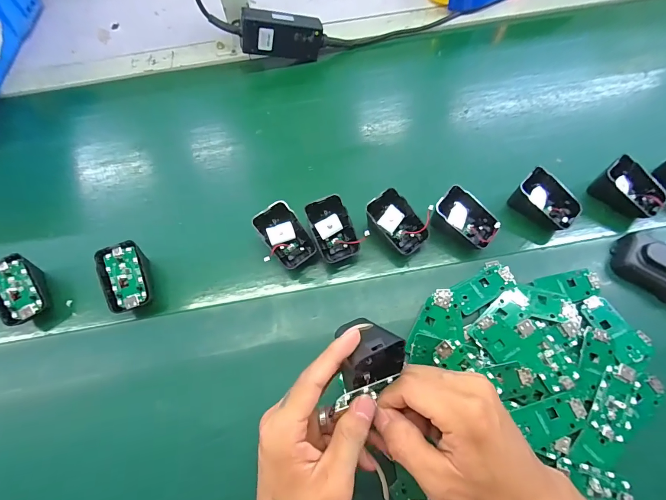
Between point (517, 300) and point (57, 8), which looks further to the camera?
point (57, 8)

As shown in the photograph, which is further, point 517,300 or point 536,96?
point 536,96

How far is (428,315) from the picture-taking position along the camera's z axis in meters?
0.337

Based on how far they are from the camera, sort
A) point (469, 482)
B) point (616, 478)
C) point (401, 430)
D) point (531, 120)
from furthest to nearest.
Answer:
point (531, 120), point (616, 478), point (401, 430), point (469, 482)

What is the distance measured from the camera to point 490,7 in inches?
22.73

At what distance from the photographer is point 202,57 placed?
1.821ft

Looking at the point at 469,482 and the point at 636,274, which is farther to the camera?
the point at 636,274

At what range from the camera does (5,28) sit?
1.890 ft

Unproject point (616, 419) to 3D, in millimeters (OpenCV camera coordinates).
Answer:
(245, 146, 298)

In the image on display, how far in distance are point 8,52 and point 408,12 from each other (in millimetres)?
676

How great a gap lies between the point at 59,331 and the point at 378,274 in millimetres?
351

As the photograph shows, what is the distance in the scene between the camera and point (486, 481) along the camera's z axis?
0.197 metres

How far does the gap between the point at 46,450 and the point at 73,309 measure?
0.152 m

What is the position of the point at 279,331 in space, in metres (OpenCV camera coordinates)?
(-0.054, 0.082, 0.349)

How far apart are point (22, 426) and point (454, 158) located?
0.633 m

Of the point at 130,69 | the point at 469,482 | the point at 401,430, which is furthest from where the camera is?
the point at 130,69

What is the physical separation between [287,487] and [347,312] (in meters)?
0.169

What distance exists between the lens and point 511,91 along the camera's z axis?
1.601ft

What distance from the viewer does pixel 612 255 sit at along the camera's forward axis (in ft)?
1.189

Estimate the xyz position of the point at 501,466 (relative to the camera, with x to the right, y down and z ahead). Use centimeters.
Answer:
(9.7, 12.5, 19.9)

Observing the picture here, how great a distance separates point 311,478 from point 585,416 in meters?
0.246

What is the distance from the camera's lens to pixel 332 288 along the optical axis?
363 millimetres

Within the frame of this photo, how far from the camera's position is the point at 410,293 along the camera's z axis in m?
0.358
